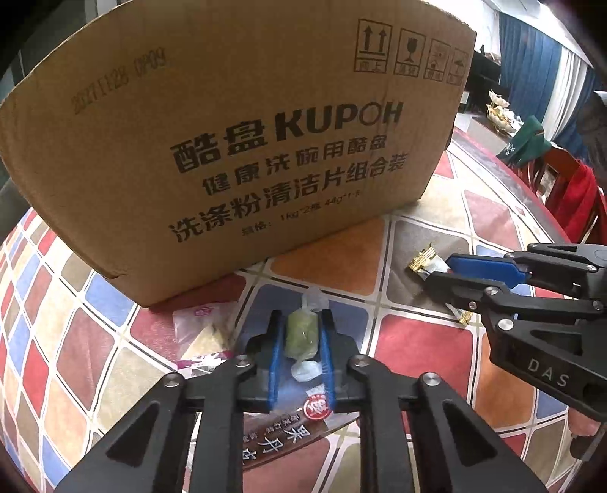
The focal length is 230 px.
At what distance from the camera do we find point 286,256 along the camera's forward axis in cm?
15.2

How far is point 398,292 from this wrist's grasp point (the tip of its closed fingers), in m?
0.063

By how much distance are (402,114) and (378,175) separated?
0.041m

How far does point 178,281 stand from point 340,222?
0.352 feet

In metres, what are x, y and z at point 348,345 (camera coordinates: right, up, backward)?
(0.020, -0.036, -0.090)

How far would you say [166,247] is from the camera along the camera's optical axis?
98 mm

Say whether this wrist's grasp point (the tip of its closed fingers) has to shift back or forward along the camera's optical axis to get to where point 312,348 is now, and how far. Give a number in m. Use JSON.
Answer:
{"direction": "back", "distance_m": 0.023}

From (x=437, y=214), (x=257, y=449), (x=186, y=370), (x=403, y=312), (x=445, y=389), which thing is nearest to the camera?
(x=445, y=389)

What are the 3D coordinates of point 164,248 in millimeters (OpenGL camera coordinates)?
(-65, 5, -97)

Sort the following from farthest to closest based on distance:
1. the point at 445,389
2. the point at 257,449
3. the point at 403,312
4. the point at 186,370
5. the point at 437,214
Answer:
the point at 437,214 → the point at 403,312 → the point at 186,370 → the point at 257,449 → the point at 445,389

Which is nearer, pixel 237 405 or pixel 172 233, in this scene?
pixel 237 405

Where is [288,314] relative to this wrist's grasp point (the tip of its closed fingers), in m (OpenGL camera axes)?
(-0.007, 0.002, 0.000)

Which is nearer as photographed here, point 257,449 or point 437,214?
point 257,449

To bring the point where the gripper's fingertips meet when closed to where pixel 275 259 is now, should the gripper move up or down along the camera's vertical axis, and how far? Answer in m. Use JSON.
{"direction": "up", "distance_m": 0.034}

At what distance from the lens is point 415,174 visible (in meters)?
0.140

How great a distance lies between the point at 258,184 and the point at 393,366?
116 mm

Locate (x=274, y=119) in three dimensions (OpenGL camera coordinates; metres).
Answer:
(-0.009, 0.049, -0.073)

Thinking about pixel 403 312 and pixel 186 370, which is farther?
pixel 403 312

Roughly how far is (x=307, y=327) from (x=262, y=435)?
0.059m

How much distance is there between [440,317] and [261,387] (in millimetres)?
115

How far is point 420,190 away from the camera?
164 mm

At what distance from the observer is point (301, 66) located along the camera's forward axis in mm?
58

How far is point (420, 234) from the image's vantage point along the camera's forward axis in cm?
15.9

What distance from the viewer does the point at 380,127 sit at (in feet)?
0.311

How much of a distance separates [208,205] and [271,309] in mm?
70

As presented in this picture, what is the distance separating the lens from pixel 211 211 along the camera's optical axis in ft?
0.311

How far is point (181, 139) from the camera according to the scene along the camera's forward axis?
0.063 meters
